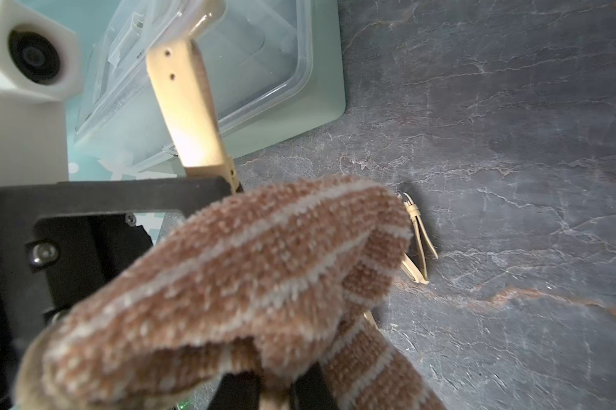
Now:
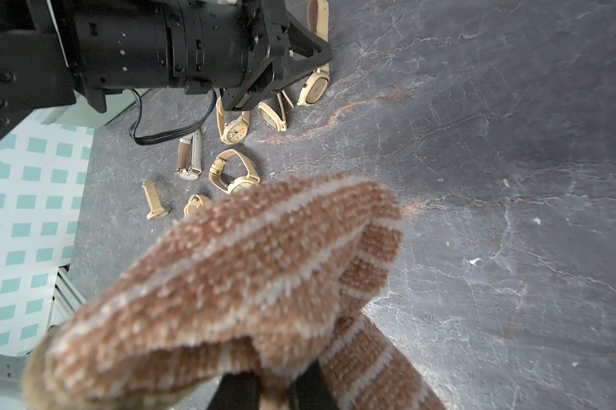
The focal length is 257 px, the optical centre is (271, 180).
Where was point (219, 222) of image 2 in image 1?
moved
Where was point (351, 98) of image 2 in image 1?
[538, 283]
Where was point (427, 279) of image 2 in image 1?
out of view
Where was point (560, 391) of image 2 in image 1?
out of view
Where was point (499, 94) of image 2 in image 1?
out of view
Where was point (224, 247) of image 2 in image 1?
moved
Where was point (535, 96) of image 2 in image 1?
out of view
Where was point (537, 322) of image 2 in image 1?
out of view
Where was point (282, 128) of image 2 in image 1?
[416, 277]
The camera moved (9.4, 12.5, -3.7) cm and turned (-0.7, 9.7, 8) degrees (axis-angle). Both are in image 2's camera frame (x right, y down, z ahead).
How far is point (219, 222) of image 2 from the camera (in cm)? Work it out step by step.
Match in image 1: it moved, so can't triangulate
Estimated depth ≈ 5.4 cm
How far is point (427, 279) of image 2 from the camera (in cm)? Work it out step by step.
Match in image 1: out of view, so can't triangulate
Estimated depth ≈ 21.5 cm
